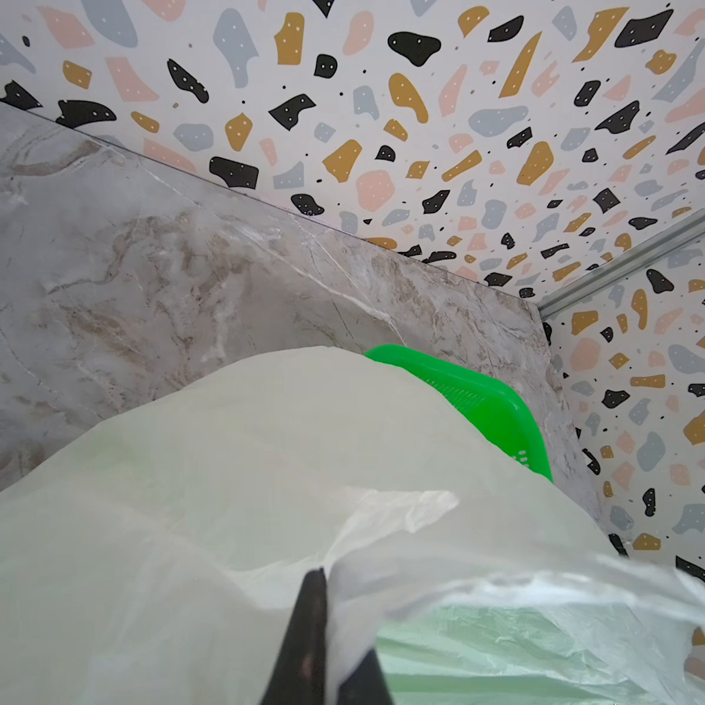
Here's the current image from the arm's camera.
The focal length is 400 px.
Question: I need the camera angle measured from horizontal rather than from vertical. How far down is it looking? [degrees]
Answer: 46

